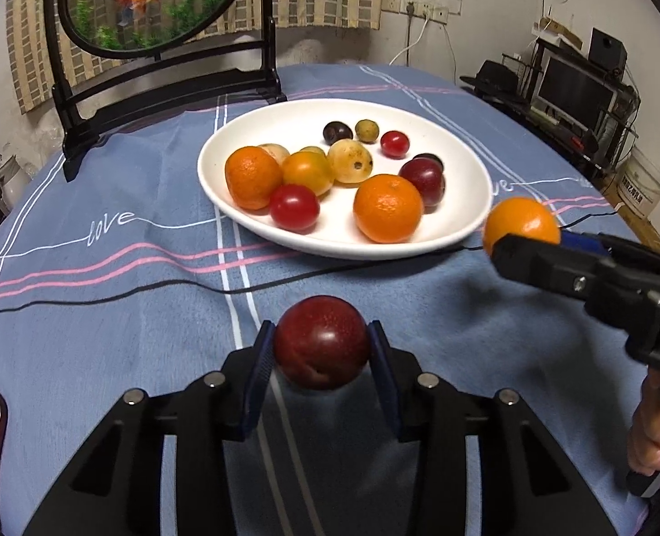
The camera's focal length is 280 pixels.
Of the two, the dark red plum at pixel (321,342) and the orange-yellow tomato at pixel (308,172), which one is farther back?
The orange-yellow tomato is the more distant one.
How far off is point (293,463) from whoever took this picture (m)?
About 0.107 meters.
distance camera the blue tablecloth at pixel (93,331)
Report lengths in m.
Looks like 0.133 meters.
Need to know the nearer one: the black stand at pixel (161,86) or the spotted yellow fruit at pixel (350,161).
That would be the spotted yellow fruit.
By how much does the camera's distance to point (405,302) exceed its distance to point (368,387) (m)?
Just about 0.034 meters.
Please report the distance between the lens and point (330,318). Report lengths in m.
Roughly 0.108 meters from the viewpoint.
